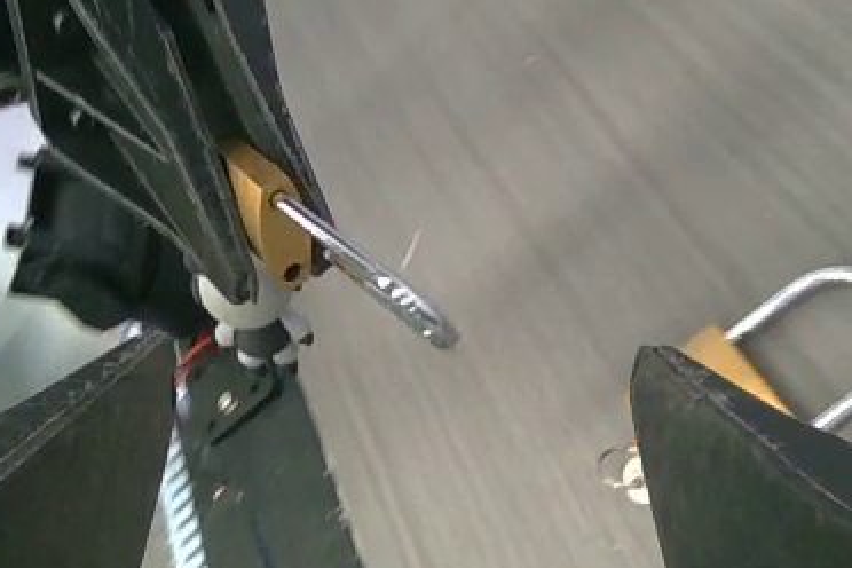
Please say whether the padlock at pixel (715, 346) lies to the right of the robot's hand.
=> Yes.
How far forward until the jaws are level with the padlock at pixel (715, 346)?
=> 0.122 m.
